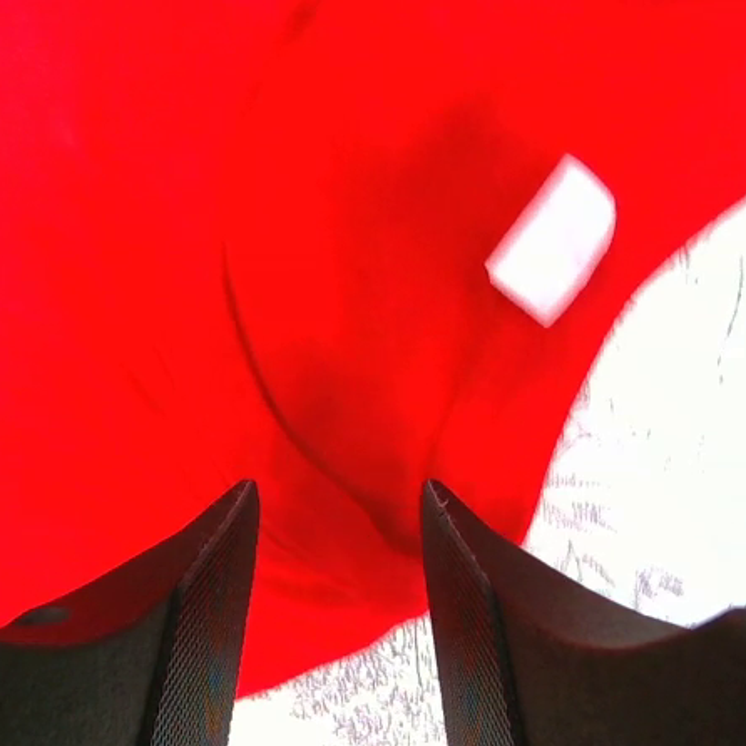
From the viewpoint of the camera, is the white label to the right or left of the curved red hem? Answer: Right.
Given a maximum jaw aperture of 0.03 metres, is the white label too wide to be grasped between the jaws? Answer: No.
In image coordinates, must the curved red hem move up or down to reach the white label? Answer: Up.
